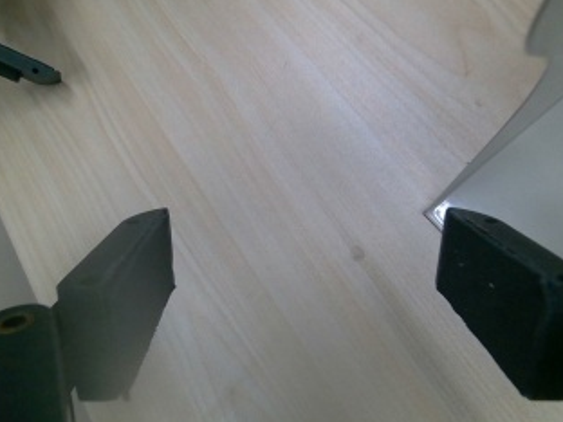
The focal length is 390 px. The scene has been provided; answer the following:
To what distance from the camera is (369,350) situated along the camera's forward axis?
16.4 centimetres

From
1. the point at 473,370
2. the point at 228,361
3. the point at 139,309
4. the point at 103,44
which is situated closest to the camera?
the point at 139,309

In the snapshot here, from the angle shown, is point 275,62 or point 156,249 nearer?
point 156,249

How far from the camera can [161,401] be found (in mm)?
179

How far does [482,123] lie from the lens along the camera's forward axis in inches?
6.71

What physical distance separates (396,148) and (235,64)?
9.3 centimetres

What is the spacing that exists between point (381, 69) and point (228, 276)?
0.121 metres

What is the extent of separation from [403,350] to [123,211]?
0.492 ft

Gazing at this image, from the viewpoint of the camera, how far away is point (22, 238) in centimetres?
21.3

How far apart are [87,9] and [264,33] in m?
0.116

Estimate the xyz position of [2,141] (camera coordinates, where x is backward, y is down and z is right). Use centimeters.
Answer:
(-22.8, -4.2, -16.7)

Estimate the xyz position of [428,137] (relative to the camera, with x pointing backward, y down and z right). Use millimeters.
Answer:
(-174, -32, 65)

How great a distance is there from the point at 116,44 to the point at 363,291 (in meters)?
0.192

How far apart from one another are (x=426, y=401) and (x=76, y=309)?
14.2cm

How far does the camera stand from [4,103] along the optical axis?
0.765 feet

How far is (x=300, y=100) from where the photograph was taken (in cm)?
19.1

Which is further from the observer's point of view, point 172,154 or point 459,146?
point 172,154

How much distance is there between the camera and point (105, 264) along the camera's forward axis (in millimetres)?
71

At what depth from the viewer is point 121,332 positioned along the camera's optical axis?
0.230 feet

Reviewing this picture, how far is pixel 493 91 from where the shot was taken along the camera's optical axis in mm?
172

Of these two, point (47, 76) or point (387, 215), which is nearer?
point (387, 215)

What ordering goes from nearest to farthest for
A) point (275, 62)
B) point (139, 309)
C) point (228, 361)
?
point (139, 309) < point (228, 361) < point (275, 62)

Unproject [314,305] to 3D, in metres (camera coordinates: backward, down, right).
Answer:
(-0.172, 0.041, 0.014)
